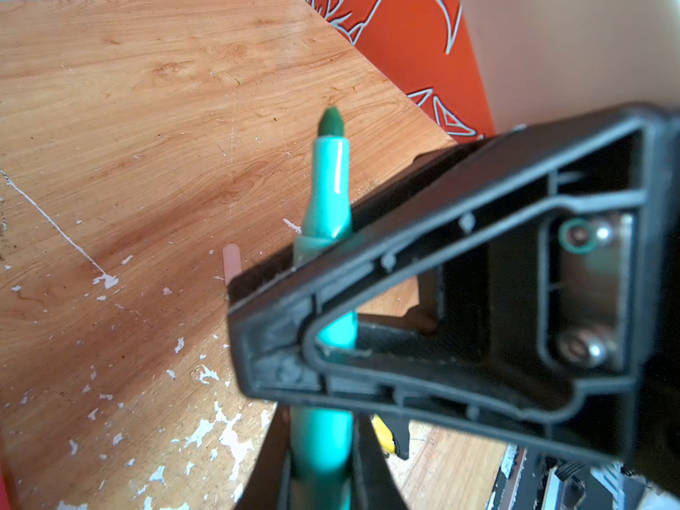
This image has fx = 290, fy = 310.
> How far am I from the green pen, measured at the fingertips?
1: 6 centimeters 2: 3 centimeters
2: 3 centimeters
